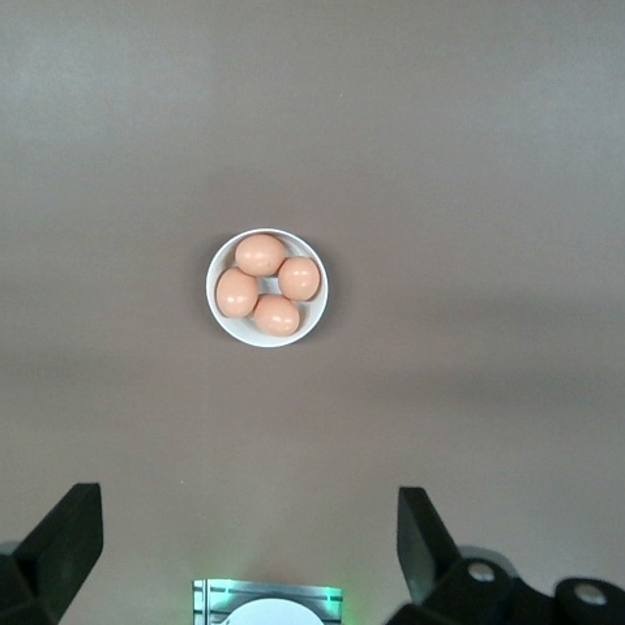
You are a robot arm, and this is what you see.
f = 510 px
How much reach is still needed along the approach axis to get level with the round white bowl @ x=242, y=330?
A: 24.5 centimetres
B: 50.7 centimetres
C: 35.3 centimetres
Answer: C
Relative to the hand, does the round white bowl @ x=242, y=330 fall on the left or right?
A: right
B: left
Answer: B
